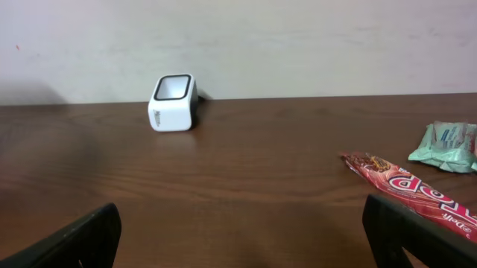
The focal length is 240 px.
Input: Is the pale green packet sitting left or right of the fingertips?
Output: Right
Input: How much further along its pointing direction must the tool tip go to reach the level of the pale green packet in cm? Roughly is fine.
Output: 22cm
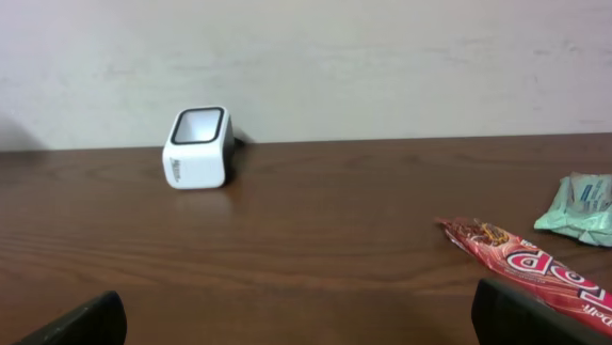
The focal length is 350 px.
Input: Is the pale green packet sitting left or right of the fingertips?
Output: Right
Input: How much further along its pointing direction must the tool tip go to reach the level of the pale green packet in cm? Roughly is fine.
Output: 22cm
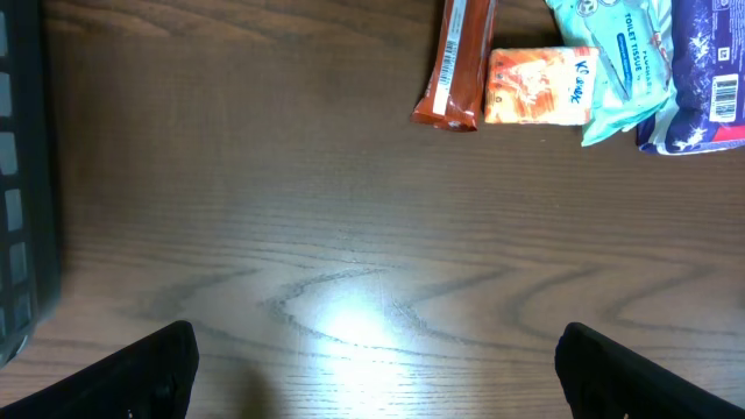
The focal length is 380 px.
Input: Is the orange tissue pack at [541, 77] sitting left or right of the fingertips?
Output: Right
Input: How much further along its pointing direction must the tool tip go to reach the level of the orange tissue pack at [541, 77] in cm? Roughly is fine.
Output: 22cm
